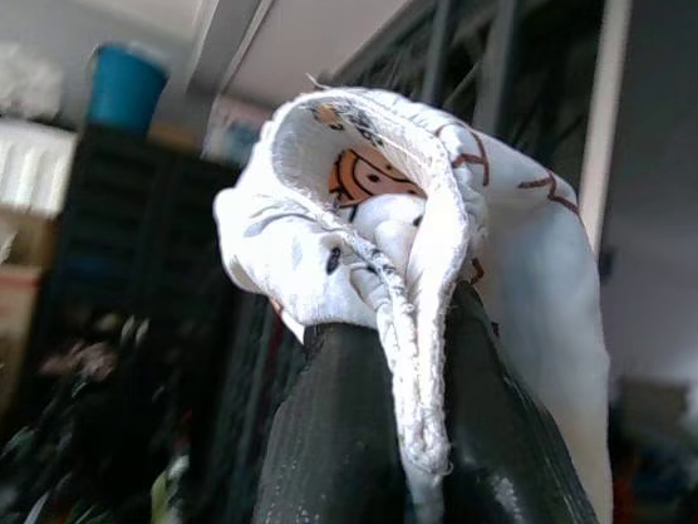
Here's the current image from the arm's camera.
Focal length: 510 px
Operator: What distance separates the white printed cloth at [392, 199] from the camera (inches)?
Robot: That's 3.7 in.
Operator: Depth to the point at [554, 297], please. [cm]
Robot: 10.6 cm from the camera.
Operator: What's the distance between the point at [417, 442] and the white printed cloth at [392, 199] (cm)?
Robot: About 5.0 cm apart.
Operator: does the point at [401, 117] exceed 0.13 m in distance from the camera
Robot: No
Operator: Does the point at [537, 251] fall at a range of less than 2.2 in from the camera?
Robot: No
